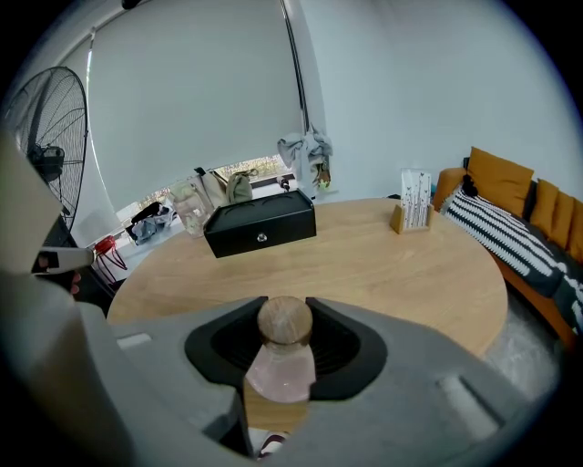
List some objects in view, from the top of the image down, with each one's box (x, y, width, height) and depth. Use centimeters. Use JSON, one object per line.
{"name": "gray cloth", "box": [277, 126, 55, 71], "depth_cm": 78.6}
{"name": "green bag", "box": [226, 169, 33, 35], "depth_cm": 76.3}
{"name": "black box", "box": [204, 191, 112, 66], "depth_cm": 28.1}
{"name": "wooden card holder", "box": [390, 204, 45, 30], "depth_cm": 26.7}

